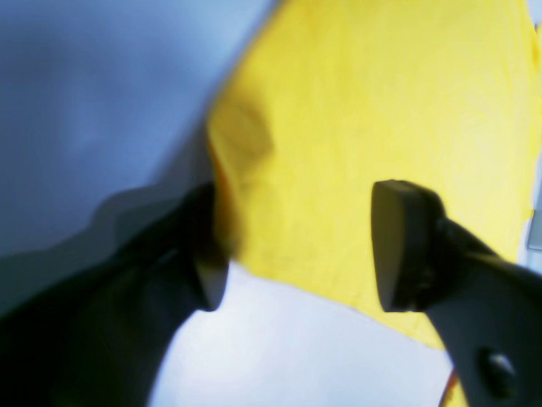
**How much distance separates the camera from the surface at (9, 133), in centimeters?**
7.6 centimeters

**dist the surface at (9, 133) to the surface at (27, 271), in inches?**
1.3 inches

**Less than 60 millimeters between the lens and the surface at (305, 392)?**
no

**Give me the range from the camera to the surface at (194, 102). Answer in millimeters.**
102 millimeters

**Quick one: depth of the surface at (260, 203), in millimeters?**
121 millimeters

